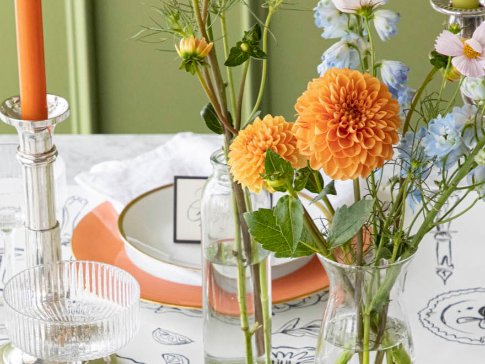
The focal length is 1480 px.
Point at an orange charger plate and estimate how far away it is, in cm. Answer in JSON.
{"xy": [163, 290], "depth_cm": 134.3}
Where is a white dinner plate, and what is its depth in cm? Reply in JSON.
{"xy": [161, 245], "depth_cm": 139.4}
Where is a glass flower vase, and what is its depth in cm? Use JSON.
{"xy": [234, 280], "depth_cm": 121.2}
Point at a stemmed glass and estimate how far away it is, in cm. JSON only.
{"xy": [73, 337], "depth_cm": 111.3}
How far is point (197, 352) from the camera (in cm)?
129.3
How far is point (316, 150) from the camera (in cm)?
100.0
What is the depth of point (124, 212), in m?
1.406
